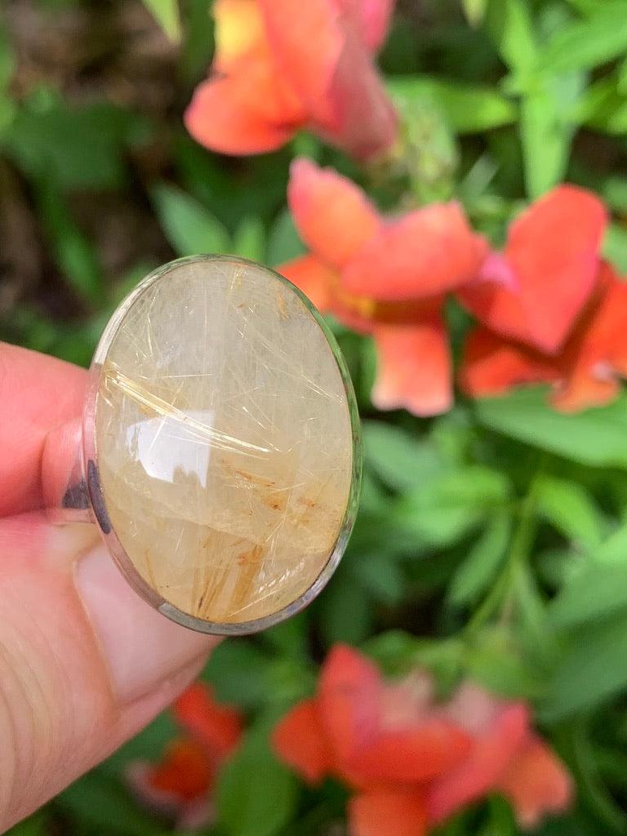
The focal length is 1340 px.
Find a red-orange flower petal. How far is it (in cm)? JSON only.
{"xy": [543, 271], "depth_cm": 14.1}
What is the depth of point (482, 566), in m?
0.163
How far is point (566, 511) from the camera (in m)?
0.157
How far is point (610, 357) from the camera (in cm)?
14.6
